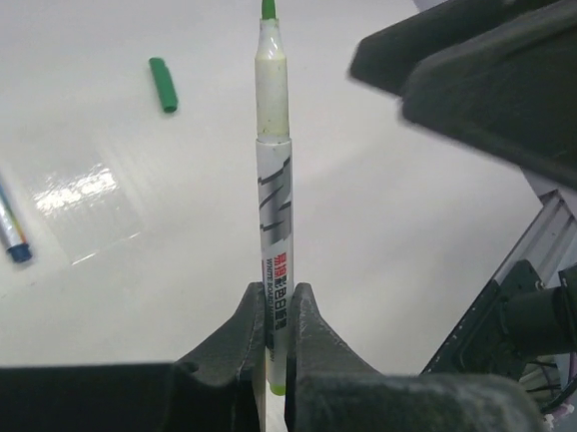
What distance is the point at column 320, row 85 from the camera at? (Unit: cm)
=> 39.9cm
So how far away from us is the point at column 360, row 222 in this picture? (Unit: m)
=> 0.357m
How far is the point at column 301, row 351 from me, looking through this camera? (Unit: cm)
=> 8.3cm
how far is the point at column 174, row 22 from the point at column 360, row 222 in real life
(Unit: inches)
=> 9.3in
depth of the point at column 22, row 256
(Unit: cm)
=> 21.2cm
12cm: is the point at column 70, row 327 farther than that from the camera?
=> yes
